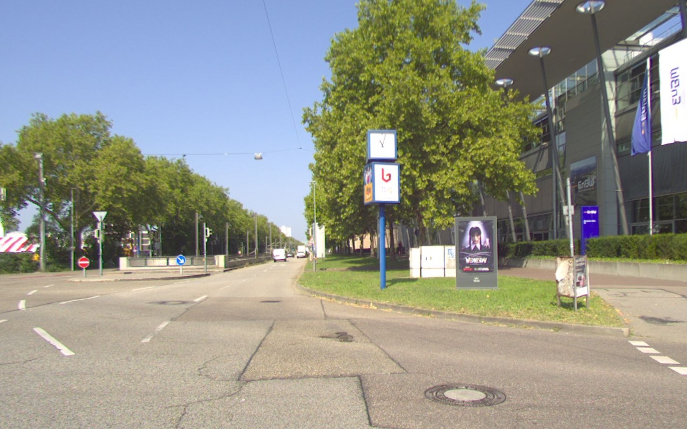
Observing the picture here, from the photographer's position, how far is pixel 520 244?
1347 inches

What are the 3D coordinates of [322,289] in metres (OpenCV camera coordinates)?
(-0.72, 2.66, 18.30)

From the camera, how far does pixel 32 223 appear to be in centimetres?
5528

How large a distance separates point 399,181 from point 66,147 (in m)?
51.4

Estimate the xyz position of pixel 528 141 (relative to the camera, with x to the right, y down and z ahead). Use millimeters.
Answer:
(12320, -4749, 32748)

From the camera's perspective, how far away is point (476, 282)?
16.4m

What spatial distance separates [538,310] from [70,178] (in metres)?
55.8

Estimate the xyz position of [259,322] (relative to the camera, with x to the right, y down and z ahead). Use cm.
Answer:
(-175, 223, 1073)

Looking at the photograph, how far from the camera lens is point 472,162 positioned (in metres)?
26.7

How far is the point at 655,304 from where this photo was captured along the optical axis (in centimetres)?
1218

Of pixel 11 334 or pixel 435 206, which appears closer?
pixel 11 334

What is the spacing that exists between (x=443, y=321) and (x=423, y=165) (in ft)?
62.8

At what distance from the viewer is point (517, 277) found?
23.5 meters

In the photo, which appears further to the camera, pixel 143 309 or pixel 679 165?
pixel 679 165

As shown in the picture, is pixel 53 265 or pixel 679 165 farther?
pixel 53 265

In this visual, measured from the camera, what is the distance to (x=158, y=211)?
7133 centimetres

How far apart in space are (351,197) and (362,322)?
59.1 feet

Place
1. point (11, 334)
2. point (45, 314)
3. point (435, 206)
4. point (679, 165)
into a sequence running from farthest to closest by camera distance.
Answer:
1. point (679, 165)
2. point (435, 206)
3. point (45, 314)
4. point (11, 334)

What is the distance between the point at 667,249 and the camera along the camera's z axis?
65.8 ft

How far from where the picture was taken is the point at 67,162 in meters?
60.2

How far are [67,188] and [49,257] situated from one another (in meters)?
8.14

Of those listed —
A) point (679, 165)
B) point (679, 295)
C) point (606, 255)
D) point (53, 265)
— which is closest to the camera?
point (679, 295)

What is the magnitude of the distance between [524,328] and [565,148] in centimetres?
4452
